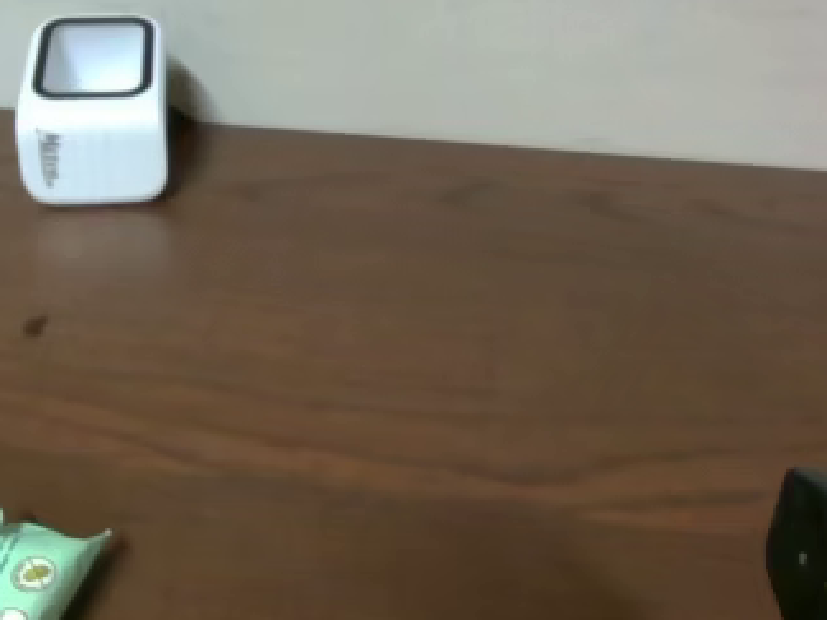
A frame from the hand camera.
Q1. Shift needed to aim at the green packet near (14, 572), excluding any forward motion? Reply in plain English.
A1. About 0.100 m left and 0.125 m down.

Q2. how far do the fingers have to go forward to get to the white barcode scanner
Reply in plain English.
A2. 0.405 m in the pointing direction.

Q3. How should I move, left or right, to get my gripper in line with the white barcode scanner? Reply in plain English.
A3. Left!

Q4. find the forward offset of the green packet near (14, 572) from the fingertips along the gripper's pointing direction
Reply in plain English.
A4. About 0.117 m.

